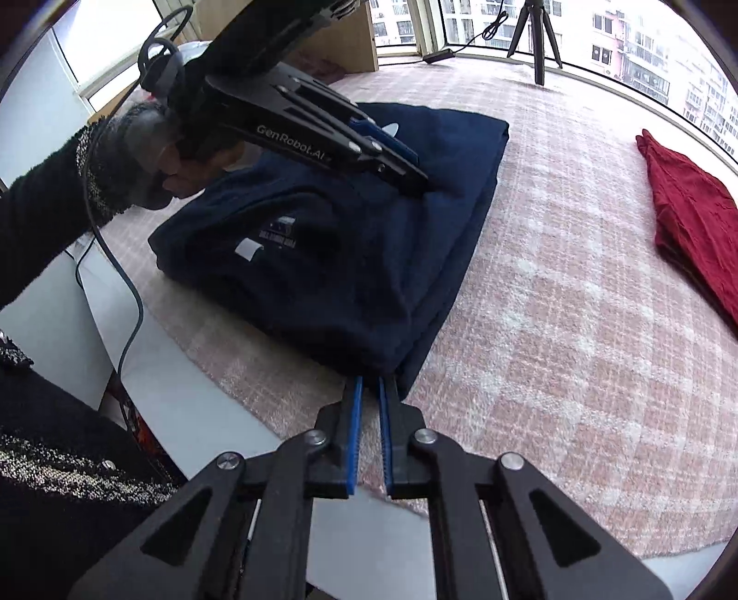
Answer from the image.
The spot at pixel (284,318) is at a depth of 152 millimetres.
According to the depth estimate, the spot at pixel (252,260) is 174 millimetres from the camera.
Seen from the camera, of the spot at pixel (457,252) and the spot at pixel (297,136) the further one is the spot at pixel (457,252).
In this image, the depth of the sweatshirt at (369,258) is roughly 152 millimetres.
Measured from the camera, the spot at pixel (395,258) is 145 millimetres away.
